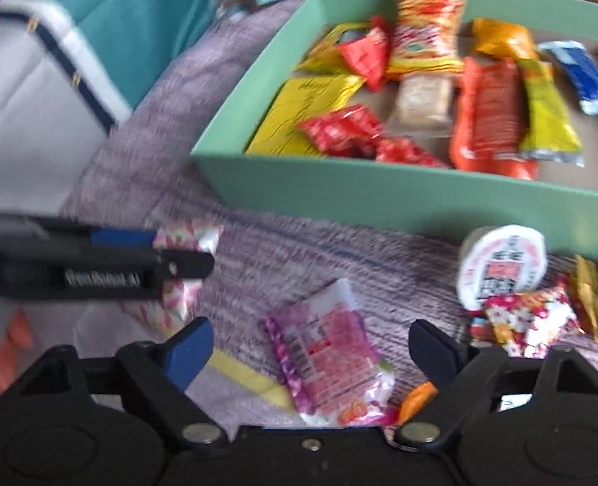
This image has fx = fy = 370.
Prompt: how far away is the small orange candy near (x=416, y=397) from the camera in this shot
No need to be exact.
Response: 15 centimetres.

Prompt: I need to know: is the pink jelly packet near (x=330, y=353) over 10 centimetres from the camera?
Response: yes

Prompt: distance camera the floral candy packet near (x=526, y=314)
No need to be exact.
Response: 15 centimetres, roughly.

Prompt: which one closer to camera, the green box near (x=345, y=191) or the round white cup near (x=501, y=264)?
Response: The round white cup sits closer.

Prompt: Can you tell me which is farther away, the surface at (x=401, y=166) or the surface at (x=385, y=296)?
Response: It's the surface at (x=385, y=296).

Prompt: Is the surface at (x=226, y=253) more than 50 centimetres from where the picture was taken?
Response: no

Prompt: What's the camera depth reading for the surface at (x=546, y=372)? No need to be exact.
Response: I'd estimate 7 centimetres.

